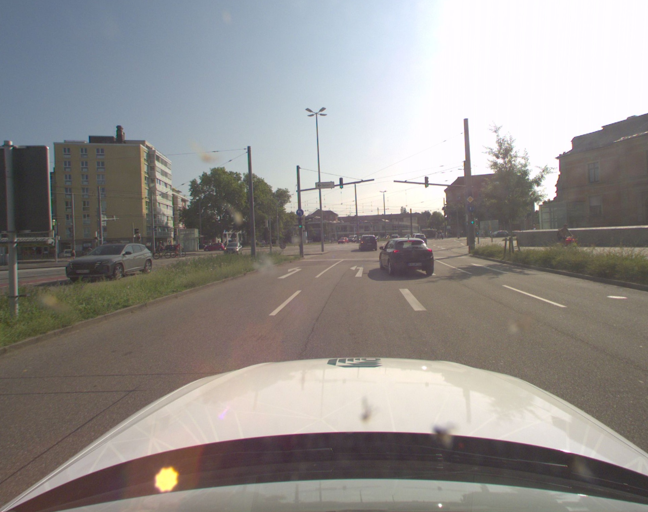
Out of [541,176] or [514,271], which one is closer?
[514,271]

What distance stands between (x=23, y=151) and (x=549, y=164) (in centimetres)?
1990

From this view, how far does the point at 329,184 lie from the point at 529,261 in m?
15.8

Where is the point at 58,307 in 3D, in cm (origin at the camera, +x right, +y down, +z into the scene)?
(-494, 93, 660)

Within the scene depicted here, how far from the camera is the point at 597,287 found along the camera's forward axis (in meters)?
8.43

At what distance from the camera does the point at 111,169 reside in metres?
70.3

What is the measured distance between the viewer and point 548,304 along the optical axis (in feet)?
22.2

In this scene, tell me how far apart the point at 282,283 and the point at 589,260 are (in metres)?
10.4

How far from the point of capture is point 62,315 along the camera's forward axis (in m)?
5.96

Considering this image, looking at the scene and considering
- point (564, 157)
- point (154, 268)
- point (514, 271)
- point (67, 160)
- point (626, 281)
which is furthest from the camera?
point (67, 160)

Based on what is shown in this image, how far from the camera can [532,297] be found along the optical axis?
24.6ft

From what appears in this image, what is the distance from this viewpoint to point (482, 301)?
7.23 meters

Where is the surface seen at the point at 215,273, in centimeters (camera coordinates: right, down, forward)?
(-364, 56, 1143)

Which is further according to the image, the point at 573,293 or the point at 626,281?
the point at 626,281

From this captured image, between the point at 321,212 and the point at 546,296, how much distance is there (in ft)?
88.7

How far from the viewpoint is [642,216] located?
3247cm

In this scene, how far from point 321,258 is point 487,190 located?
1209cm

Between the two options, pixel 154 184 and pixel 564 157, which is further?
pixel 154 184

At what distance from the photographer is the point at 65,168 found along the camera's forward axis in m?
69.9

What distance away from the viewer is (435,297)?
7881mm

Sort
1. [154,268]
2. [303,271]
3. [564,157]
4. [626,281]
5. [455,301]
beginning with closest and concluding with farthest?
1. [455,301]
2. [626,281]
3. [154,268]
4. [303,271]
5. [564,157]

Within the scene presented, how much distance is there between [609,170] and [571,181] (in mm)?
4448

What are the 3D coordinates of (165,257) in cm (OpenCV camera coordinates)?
(-1719, 12, 3716)
